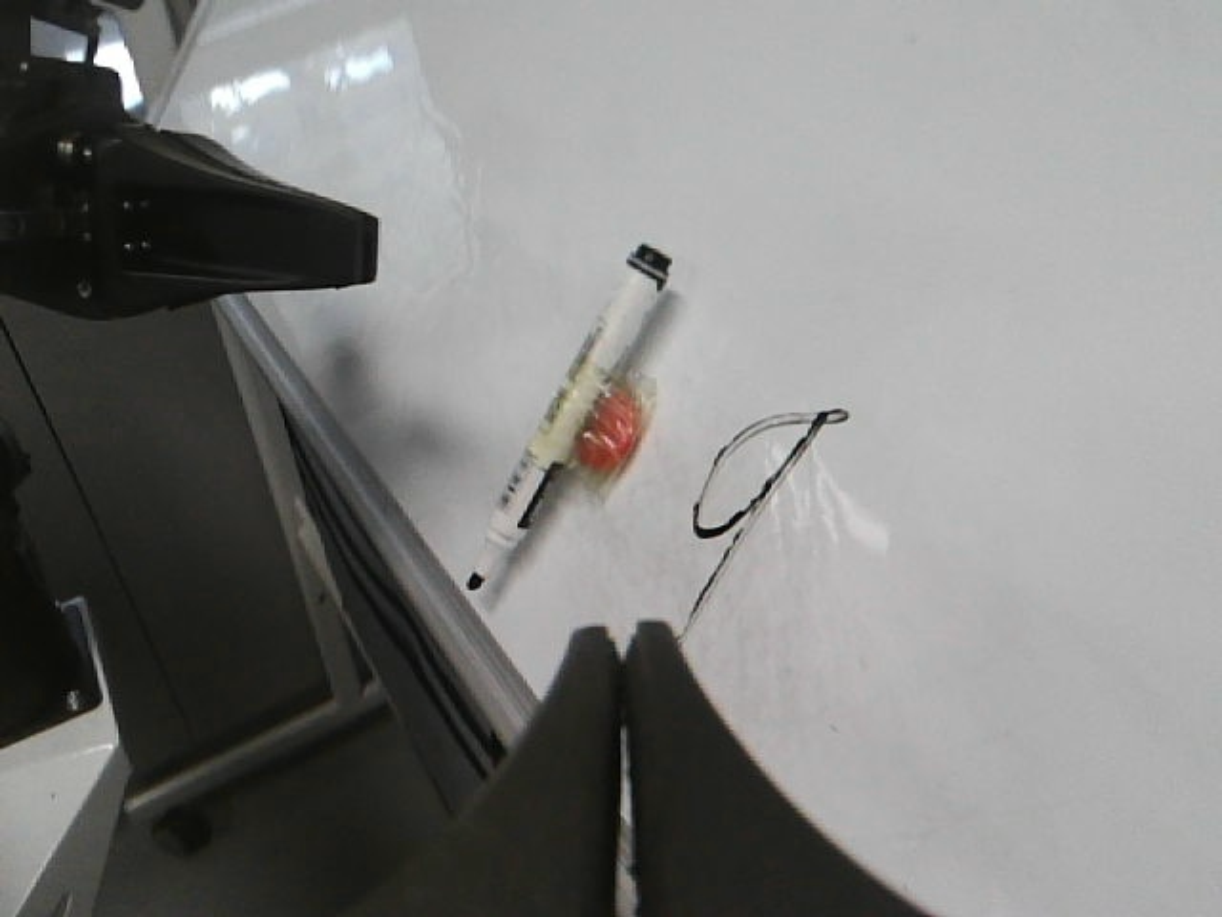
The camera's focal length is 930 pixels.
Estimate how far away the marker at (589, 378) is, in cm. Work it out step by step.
True span ≈ 13.6 cm
Endpoints: (475, 589), (658, 252)
Span in pixels = √((658 − 475)² + (589 − 252)²) = 383 px
Depth = focal length × true span ÷ span in pixels = 930 × 13.6 ÷ 383 = 33.0 cm
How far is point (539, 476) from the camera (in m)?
0.326
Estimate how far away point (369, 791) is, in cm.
123.0
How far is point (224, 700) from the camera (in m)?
1.201
